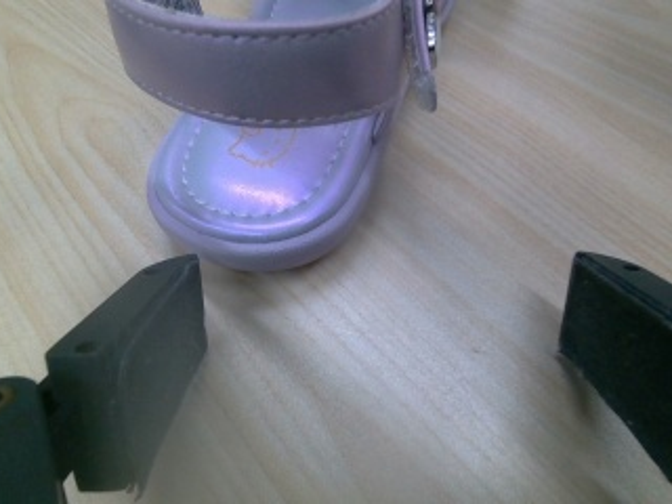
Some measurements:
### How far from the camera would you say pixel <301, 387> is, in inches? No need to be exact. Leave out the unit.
4

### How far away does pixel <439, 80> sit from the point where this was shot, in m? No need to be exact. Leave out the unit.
0.14

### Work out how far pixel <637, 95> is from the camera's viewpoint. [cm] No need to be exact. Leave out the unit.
14

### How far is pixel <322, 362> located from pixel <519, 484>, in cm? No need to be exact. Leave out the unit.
5

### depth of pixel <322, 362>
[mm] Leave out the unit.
101

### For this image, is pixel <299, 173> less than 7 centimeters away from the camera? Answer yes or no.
No

